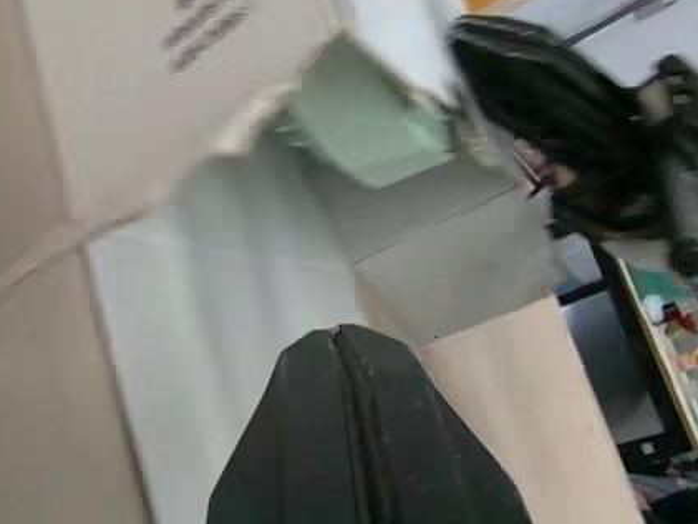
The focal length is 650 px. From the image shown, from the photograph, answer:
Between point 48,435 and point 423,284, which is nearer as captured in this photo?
point 48,435

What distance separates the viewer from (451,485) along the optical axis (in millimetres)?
62

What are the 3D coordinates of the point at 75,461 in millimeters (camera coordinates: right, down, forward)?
(-60, 44, 137)

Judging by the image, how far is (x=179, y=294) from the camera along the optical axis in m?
0.19

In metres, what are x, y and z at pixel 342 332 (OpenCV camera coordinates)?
(-0.001, 0.009, 0.088)

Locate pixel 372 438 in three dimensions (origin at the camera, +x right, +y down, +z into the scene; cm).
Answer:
(0.2, 1.8, 6.7)

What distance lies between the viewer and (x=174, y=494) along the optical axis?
6.23 inches

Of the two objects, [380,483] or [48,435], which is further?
[48,435]

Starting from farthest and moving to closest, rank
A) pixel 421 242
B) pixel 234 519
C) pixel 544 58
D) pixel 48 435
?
pixel 421 242
pixel 544 58
pixel 48 435
pixel 234 519

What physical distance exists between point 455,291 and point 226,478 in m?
0.30

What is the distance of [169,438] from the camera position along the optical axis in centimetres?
16.5

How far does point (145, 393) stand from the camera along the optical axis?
0.16m

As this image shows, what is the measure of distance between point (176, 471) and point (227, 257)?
0.08 meters

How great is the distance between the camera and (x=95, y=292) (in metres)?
0.16

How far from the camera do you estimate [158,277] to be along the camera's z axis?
0.19 metres

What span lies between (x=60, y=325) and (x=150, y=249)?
0.04m

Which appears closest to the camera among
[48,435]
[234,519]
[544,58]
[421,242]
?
[234,519]

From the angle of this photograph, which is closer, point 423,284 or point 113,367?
point 113,367

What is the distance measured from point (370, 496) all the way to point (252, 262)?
181mm

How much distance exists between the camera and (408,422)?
68 mm

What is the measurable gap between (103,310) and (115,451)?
1.44 inches

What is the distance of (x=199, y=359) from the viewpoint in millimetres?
188

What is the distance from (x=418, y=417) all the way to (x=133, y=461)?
0.11m
